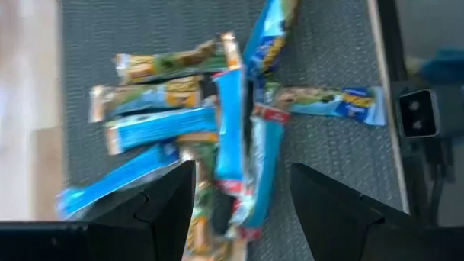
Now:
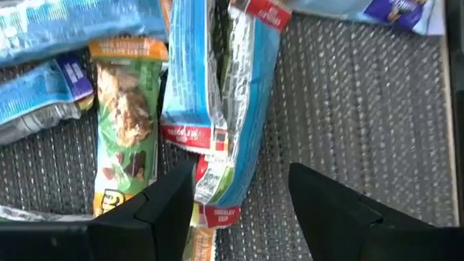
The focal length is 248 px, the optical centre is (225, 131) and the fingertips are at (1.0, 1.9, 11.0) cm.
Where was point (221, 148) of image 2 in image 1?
[248, 193]
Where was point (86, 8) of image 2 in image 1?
[178, 120]
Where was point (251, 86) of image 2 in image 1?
[265, 158]
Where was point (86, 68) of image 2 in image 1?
[174, 147]
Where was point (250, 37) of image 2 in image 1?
[264, 132]
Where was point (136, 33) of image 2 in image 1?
[202, 131]
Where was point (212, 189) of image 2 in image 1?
[242, 217]
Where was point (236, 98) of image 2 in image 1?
[257, 165]
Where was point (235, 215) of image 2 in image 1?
[258, 233]
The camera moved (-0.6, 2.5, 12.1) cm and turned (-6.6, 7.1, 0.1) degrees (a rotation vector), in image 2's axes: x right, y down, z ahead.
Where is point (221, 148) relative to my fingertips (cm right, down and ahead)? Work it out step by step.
Same point in image 1: (248, 193)
Lens distortion: small
Without the rotation = (248, 193) rotated by (6.6, -7.1, -0.1) degrees = (217, 163)
Disparity in y = 163 - 148 = 15 px
Pixels from centre = 163 - 131 = 32 px
Depth = (focal length × move down - pixels from centre × move ahead) / disparity = (248 × 2.5 - 32 × 12.1) / 15 = (620 - 387.2) / 15 = 232.8 / 15 = 15.5 cm
Right of the camera = (x - centre x) × depth / focal length = (221 - 225) × 15.5 / 248 = -0.2 cm
Down from the camera = (y - centre y) × depth / focal length = (148 - 131) × 15.5 / 248 = 1.1 cm
Offset = (right, down, depth) - fingertips = (-0.2, 1.1, 15.5) - (1.0, 1.9, 11.0) = (-1.2, -0.8, 4.5) cm
If I closed now, would that point be between the fingertips? no
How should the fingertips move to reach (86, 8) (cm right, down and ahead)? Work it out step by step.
Same point in image 1: (178, 120)
Lens distortion: small
Without the rotation = (178, 120) rotated by (6.6, -7.1, -0.1) degrees = (144, 90)
Disparity in y = 90 - 8 = 82 px
Pixels from centre = 90 - 131 = -41 px
Depth = (focal length × move down - pixels from centre × move ahead) / disparity = (248 × 2.5 - (-41) × 12.1) / 82 = (620 - (-496.1)) / 82 = 1116.1 / 82 = 13.6 cm
Right of the camera ≈ -7.7 cm
Down from the camera ≈ -6.8 cm
Offset = (right, down, depth) - fingertips = (-7.7, -6.8, 13.6) - (1.0, 1.9, 11.0) = (-8.7, -8.7, 2.6) cm
If I closed now, would that point be between the fingertips? no
